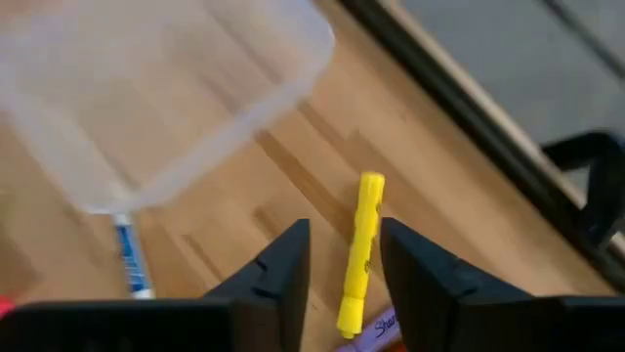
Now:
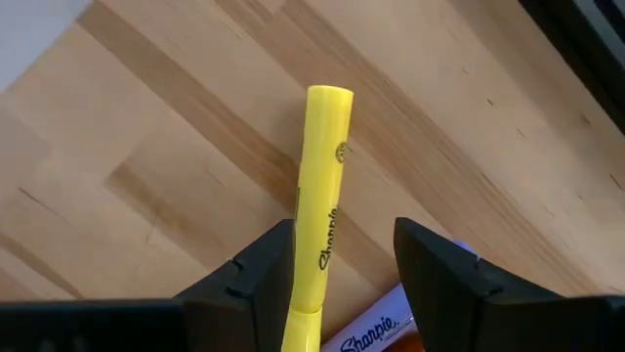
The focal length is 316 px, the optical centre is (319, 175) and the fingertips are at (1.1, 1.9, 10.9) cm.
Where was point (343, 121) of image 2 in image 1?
[379, 190]
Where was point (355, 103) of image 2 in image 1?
[386, 182]
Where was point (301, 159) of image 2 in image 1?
[356, 210]
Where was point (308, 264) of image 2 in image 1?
[358, 268]
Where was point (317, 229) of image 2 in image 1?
[364, 248]
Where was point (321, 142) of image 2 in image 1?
[367, 201]
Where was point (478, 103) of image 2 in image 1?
[452, 190]
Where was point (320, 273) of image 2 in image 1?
[365, 274]
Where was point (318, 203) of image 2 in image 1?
[366, 233]
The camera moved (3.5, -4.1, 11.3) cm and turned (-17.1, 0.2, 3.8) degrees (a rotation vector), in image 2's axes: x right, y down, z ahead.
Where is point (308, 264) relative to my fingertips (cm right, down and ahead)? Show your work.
Match in image 1: (358, 268)
Lens distortion: small
Without the rotation = (358, 268) rotated by (17.1, -0.2, -3.8) degrees = (358, 169)
Parallax in y = 169 - 264 = -95 px
Pixels from centre = 169 - 175 = -6 px
Depth = (focal length * move down - pixels from centre * move ahead) / parallax = (316 * (-4.1) - (-6) * 11.3) / (-95) = (-1295.6 - (-67.8)) / (-95) = -1227.8 / (-95) = 12.9 cm
Right of the camera = (x - centre x) * depth / focal length = (308 - 319) * 12.9 / 316 = -0.4 cm
Down from the camera = (y - centre y) * depth / focal length = (264 - 175) * 12.9 / 316 = 3.6 cm
From the fingertips = (right, down, depth) - fingertips = (-0.4, 3.6, 12.9) - (1.1, 1.9, 10.9) = (-1.5, 1.7, 2.0) cm
Would the fingertips close on that exact spot? no
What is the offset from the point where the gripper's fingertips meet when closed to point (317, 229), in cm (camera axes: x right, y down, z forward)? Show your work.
Match in image 1: (364, 248)
Lens distortion: small
Without the rotation = (364, 248) rotated by (17.1, -0.2, -3.8) degrees = (363, 149)
Parallax in y = 149 - 229 = -80 px
Pixels from centre = 149 - 175 = -26 px
Depth = (focal length * move down - pixels from centre * move ahead) / parallax = (316 * (-4.1) - (-26) * 11.3) / (-80) = (-1295.6 - (-293.8)) / (-80) = -1001.8 / (-80) = 12.5 cm
Right of the camera = (x - centre x) * depth / focal length = (317 - 319) * 12.5 / 316 = -0.1 cm
Down from the camera = (y - centre y) * depth / focal length = (229 - 175) * 12.5 / 316 = 2.1 cm
From the fingertips = (right, down, depth) - fingertips = (-0.1, 2.1, 12.5) - (1.1, 1.9, 10.9) = (-1.2, 0.2, 1.6) cm
Would the fingertips close on that exact spot? maybe
